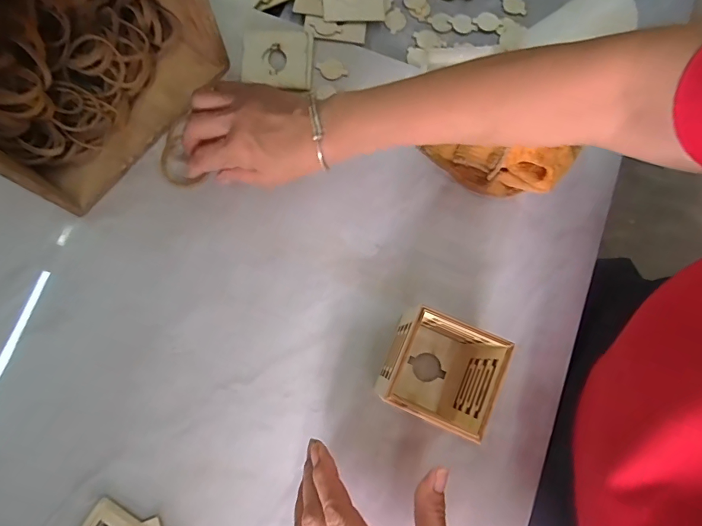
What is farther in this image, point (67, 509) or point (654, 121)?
point (67, 509)

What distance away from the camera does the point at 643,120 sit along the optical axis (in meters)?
0.248

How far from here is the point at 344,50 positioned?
1.346 feet

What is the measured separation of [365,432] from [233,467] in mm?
107

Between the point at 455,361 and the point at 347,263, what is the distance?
0.401 ft

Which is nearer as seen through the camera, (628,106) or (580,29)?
(628,106)

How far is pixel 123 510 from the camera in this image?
315 millimetres

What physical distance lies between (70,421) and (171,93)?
0.955 ft

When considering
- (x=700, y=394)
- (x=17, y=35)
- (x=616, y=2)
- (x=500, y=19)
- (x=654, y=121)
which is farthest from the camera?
(x=500, y=19)

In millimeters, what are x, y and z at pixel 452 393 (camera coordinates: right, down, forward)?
(82, 106, 338)

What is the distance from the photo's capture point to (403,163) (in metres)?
0.385

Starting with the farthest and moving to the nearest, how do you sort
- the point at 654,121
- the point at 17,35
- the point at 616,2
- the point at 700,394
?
the point at 616,2
the point at 17,35
the point at 654,121
the point at 700,394

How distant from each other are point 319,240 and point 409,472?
0.204 m

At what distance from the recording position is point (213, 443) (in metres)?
0.330

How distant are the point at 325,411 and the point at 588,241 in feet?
0.899

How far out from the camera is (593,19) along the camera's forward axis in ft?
1.217

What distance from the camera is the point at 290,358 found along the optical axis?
13.54 inches

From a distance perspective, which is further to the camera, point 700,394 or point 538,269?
point 538,269

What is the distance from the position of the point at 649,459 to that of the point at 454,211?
227 mm

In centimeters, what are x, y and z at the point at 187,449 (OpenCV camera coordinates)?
(-12.9, 14.8, 32.8)

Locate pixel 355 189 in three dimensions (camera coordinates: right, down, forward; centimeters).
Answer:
(0.4, -6.7, 37.5)

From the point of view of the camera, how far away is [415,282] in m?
0.363

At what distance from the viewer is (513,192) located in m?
0.378
